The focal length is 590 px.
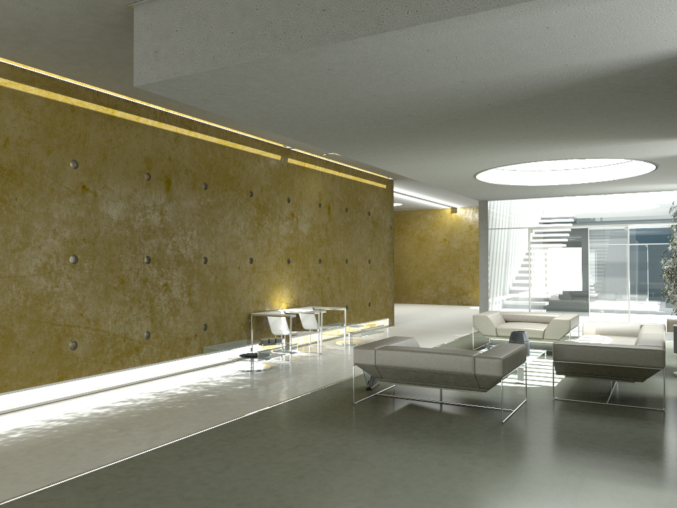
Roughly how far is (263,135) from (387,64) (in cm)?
509

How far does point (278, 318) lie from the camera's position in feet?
29.4

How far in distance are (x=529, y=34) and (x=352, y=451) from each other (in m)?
3.07

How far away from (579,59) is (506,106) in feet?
3.69

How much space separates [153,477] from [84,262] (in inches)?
125

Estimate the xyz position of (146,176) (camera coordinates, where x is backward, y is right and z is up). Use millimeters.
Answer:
(-7064, -2314, 936)

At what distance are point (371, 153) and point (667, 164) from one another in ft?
13.2

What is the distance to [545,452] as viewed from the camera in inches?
170

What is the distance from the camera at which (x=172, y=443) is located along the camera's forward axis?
4.57 meters

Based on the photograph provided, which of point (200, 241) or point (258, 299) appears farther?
point (258, 299)

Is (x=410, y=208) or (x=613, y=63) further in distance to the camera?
(x=410, y=208)

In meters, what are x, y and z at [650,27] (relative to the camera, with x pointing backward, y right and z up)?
(-3.25, 1.73, 1.26)

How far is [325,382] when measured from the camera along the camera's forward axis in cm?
691

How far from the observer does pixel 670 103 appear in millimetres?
4796

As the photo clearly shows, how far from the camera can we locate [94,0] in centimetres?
424

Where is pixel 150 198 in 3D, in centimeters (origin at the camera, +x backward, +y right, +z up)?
(-707, -227, 67)

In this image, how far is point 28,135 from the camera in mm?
5729

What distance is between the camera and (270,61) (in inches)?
149

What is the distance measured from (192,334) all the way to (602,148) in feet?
18.0

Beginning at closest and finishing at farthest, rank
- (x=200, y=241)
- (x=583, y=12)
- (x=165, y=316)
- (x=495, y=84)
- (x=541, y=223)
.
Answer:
(x=583, y=12), (x=495, y=84), (x=165, y=316), (x=200, y=241), (x=541, y=223)

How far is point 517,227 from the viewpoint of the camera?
11.8m

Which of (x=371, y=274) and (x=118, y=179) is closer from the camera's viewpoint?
(x=118, y=179)

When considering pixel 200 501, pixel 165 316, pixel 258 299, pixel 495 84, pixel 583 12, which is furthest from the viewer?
pixel 258 299
